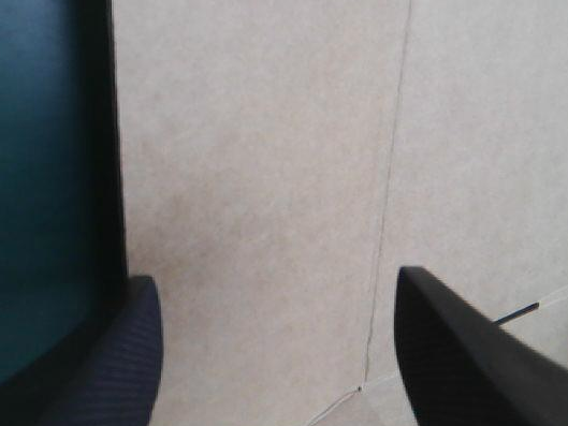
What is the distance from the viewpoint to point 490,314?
0.917ft

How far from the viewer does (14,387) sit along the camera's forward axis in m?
0.08

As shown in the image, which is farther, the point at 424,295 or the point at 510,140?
the point at 510,140

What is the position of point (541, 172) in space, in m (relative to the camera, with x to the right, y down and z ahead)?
(0.120, -0.019, 0.252)

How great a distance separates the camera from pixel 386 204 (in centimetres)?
20.0

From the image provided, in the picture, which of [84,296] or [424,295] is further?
[84,296]

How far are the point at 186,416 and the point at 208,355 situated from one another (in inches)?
0.88

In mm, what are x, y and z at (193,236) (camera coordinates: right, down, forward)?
(-26, 7, 152)

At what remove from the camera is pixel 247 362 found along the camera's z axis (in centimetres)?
18.7

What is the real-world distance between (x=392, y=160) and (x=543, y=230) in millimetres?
127

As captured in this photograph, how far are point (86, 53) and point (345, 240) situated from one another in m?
0.11

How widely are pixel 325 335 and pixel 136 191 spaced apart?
0.10 meters

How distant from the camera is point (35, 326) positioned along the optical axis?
0.485 feet

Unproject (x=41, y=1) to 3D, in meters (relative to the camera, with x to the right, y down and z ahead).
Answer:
(-0.053, -0.046, 0.112)

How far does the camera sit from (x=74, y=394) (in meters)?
0.07

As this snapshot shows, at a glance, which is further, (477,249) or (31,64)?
(477,249)

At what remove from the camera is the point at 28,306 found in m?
0.14

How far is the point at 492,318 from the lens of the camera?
28.2cm

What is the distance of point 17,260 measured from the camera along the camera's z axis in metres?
0.14

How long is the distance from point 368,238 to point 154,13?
117 mm

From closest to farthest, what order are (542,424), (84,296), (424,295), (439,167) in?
(542,424) → (424,295) → (84,296) → (439,167)

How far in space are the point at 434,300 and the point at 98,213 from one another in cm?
8.9

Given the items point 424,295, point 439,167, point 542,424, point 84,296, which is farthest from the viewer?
point 439,167
